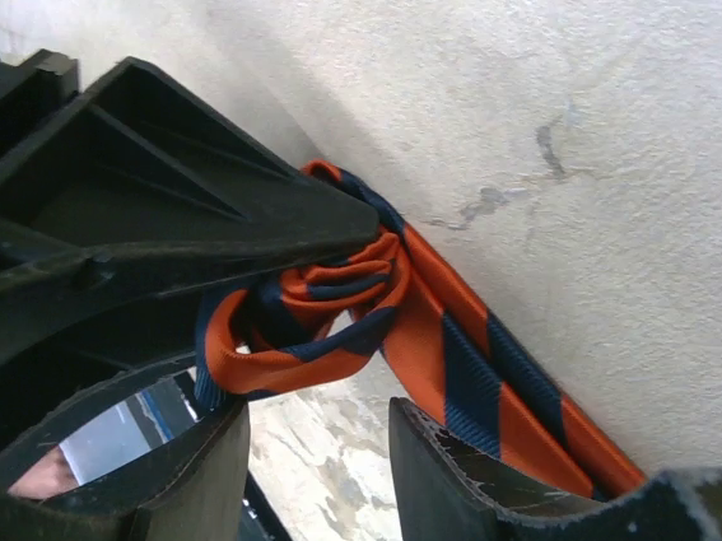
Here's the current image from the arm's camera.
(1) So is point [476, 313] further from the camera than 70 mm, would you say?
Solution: yes
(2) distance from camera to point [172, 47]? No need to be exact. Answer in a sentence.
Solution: Its depth is about 221 mm.
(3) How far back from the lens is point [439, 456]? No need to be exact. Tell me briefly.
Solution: About 96 mm.
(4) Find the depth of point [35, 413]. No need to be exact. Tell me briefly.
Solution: 126 mm from the camera.
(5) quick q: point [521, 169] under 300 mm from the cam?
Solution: yes
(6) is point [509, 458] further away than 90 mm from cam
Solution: yes
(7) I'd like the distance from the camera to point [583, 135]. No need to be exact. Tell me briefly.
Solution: Roughly 117 mm.
